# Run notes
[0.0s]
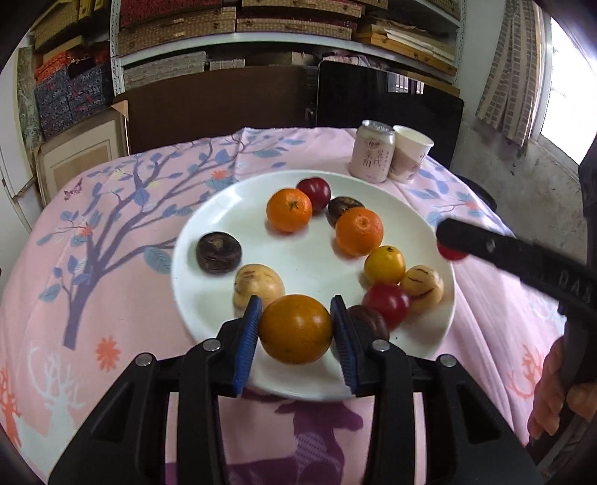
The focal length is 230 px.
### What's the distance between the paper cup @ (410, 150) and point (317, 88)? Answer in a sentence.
The paper cup @ (410, 150) and point (317, 88) sit about 73.6 cm from each other.

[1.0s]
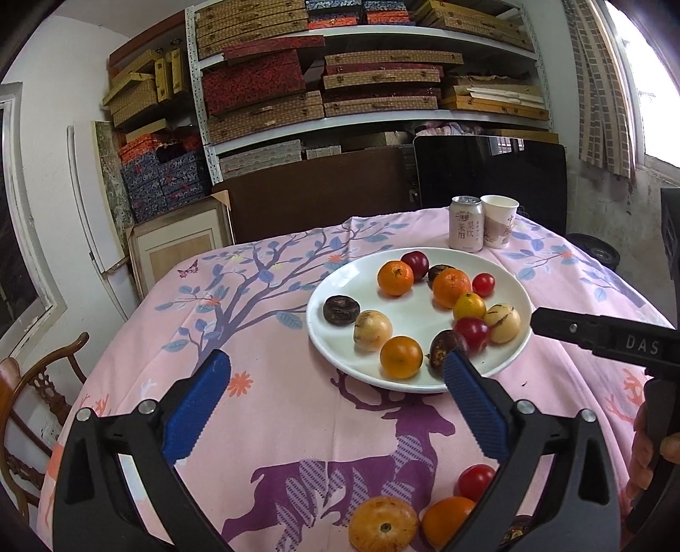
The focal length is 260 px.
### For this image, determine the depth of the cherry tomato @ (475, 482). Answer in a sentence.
Measured from the camera, the cherry tomato @ (475, 482) is 11.1 cm away.

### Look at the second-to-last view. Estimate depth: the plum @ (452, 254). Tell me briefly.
The plum @ (452, 254) sits 11.9 cm from the camera.

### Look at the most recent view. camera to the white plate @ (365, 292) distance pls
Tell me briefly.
The white plate @ (365, 292) is at a depth of 34.8 cm.

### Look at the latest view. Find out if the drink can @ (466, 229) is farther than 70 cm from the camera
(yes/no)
no

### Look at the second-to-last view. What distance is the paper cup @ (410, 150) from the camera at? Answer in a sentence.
In camera coordinates, the paper cup @ (410, 150) has a depth of 30.5 cm.

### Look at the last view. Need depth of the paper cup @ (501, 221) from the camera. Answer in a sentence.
From where the picture was taken, the paper cup @ (501, 221) is about 37.6 cm away.

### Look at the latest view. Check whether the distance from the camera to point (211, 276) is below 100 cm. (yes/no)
yes

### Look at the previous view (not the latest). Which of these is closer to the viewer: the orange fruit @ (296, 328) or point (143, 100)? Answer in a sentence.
Between point (143, 100) and the orange fruit @ (296, 328), the nearer to the camera turns out to be the orange fruit @ (296, 328).

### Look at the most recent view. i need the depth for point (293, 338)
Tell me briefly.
Point (293, 338) appears at a camera distance of 30.0 cm.

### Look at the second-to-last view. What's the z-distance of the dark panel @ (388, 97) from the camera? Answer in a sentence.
The dark panel @ (388, 97) appears at a camera distance of 87.6 cm.

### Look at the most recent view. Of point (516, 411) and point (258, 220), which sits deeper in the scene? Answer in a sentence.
Ranking point (516, 411) and point (258, 220) by depth, the farther comes out as point (258, 220).

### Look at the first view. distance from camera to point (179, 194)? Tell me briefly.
The distance from the camera to point (179, 194) is 28.8 cm.

